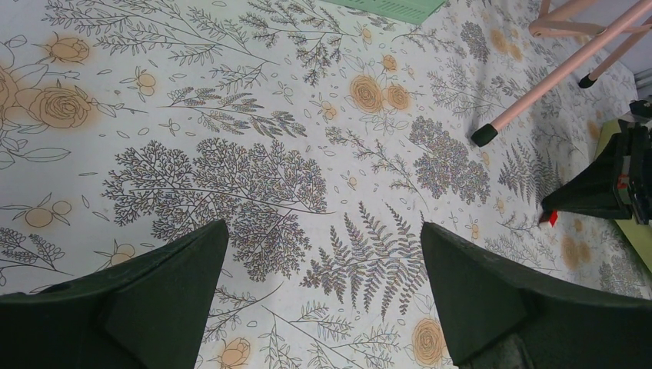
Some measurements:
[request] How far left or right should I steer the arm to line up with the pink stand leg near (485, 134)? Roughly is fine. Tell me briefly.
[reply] Best guess: 18 centimeters right.
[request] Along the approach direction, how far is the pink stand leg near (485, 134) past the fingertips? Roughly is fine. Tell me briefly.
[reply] About 21 centimeters.
